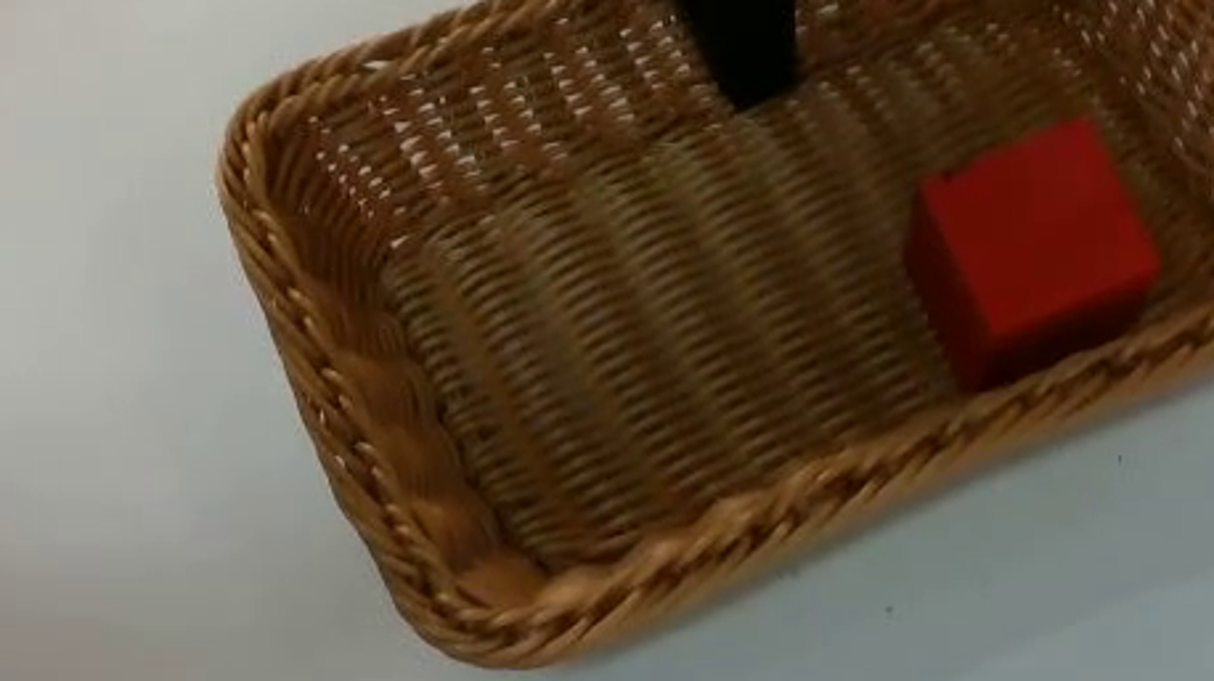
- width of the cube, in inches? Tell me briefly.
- I'd estimate 2.5 in.
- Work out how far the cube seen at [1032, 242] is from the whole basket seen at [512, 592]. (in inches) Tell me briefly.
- 6.6 in or so.
